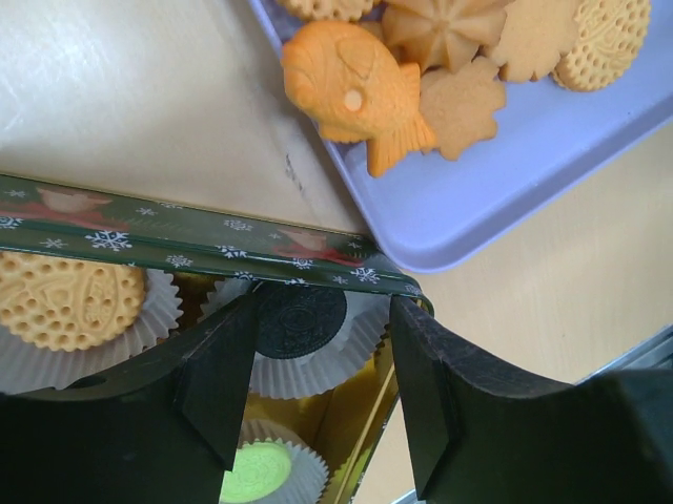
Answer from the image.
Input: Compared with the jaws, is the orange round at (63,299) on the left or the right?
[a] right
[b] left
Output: b
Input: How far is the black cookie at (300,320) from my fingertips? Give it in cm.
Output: 1.9 cm
